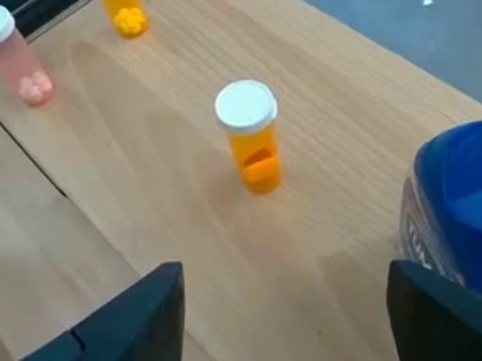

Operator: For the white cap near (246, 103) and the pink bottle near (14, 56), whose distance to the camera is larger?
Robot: pink bottle
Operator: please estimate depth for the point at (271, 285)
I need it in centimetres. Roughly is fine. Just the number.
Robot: 25
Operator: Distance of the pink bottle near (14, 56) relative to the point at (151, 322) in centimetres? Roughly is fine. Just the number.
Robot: 28
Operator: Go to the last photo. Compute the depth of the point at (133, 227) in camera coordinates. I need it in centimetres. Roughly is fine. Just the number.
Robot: 28
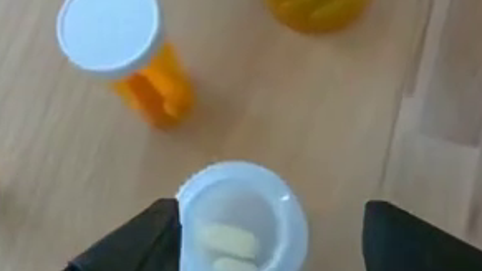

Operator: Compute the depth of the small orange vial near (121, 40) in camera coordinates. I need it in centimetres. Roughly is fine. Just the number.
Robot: 13
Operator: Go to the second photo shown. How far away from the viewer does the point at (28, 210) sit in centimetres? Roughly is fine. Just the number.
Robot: 19
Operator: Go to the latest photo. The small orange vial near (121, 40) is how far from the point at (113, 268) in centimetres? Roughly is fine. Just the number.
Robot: 7
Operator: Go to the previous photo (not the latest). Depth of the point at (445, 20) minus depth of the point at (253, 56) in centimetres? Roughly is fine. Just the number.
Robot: 133
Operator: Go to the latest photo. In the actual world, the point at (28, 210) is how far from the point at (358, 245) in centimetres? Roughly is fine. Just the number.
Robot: 11
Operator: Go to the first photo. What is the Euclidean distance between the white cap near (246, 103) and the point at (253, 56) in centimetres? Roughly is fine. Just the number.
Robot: 11
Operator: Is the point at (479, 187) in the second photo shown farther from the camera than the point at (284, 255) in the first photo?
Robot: yes
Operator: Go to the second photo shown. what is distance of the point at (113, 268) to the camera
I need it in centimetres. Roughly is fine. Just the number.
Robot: 7
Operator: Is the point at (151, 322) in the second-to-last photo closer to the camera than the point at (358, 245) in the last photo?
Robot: yes
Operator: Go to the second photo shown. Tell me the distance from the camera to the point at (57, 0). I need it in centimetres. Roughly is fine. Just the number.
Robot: 20
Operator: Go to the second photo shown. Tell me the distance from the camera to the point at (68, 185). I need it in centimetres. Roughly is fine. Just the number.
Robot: 19
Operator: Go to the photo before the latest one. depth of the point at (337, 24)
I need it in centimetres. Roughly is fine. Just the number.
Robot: 33
